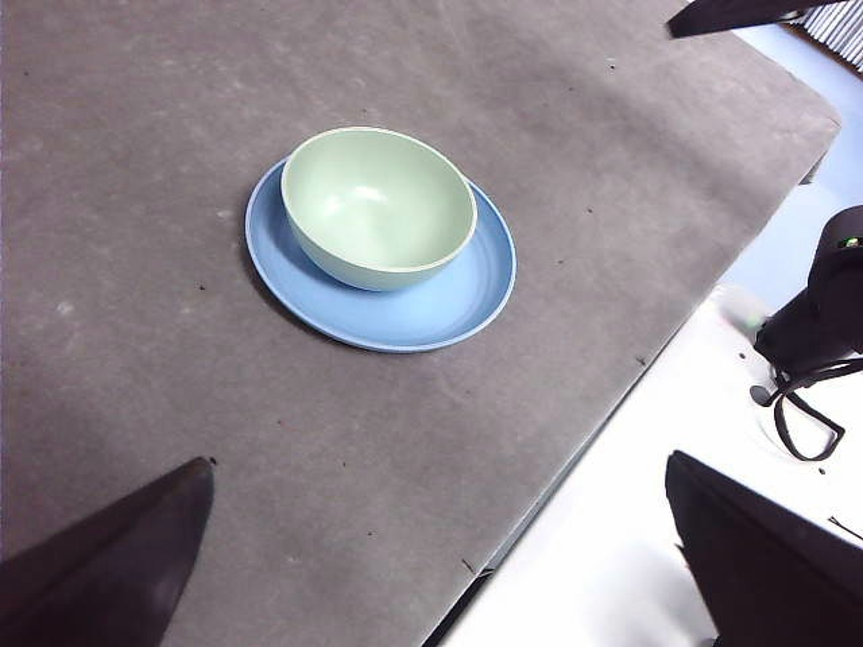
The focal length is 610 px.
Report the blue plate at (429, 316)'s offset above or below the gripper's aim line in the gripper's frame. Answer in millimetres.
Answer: down by 80 millimetres
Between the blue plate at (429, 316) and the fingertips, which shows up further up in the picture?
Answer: the blue plate at (429, 316)
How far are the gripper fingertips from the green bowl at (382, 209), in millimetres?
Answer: 388 millimetres
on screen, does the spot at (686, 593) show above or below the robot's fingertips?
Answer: below
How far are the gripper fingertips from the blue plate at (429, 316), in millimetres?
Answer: 327 millimetres
